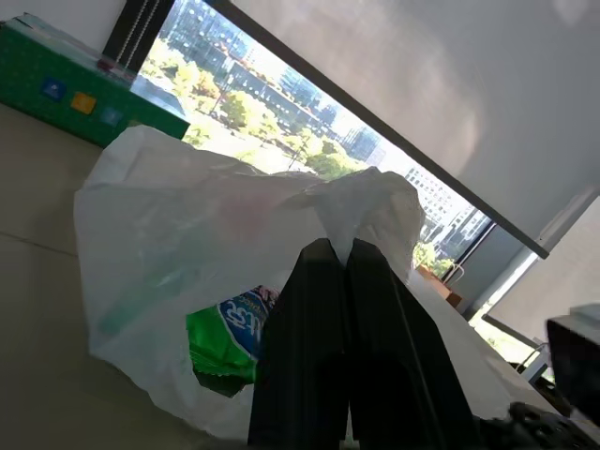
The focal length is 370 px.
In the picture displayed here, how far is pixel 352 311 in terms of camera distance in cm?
6.9

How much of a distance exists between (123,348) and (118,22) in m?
0.661

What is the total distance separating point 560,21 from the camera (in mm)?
922

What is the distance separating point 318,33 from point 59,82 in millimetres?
543

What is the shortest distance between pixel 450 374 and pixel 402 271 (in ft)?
0.211

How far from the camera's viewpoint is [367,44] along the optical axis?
0.799 metres

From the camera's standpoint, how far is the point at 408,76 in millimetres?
862

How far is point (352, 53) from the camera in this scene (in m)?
0.799

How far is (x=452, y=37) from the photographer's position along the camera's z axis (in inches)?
33.51

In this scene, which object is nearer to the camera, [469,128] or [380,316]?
[380,316]

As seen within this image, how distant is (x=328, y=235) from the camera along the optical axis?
0.299 feet

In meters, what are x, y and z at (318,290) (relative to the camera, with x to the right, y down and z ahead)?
(0.003, 0.012, 0.070)

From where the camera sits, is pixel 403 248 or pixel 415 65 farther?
pixel 415 65

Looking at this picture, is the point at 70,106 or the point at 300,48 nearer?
the point at 70,106

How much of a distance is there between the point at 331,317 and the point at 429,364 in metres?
0.018

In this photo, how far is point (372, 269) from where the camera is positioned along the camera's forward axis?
0.246 ft

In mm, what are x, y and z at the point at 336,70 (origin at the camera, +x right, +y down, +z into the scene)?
(77, -338, 806)

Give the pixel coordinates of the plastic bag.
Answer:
[188,244]
